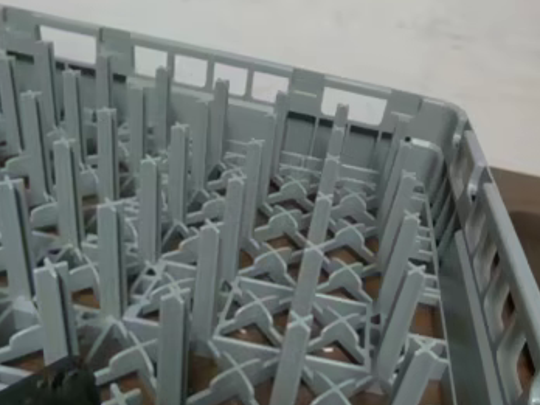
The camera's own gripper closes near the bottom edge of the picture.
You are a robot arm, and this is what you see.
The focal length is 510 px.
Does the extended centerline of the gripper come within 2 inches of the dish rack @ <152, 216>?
no
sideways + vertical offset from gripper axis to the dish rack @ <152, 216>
Left by 10.6 centimetres and down by 7.3 centimetres.
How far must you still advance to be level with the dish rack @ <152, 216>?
Approximately 21.5 centimetres.
